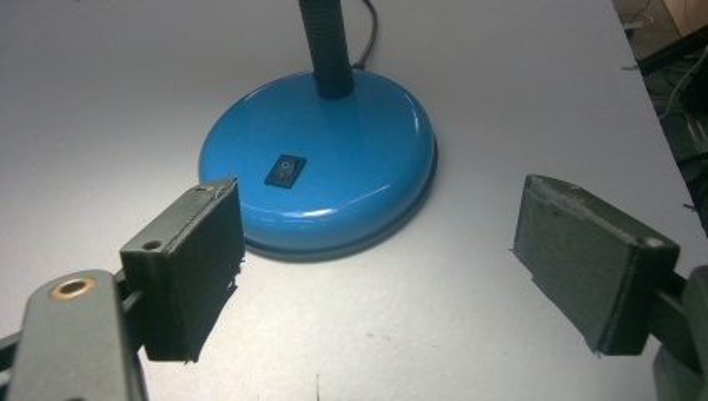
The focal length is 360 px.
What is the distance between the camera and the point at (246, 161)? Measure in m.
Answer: 0.197 m
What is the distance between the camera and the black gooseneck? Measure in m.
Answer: 0.199 m
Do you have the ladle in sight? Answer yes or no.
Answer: no
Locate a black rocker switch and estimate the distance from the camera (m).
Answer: (286, 167), 0.188 m
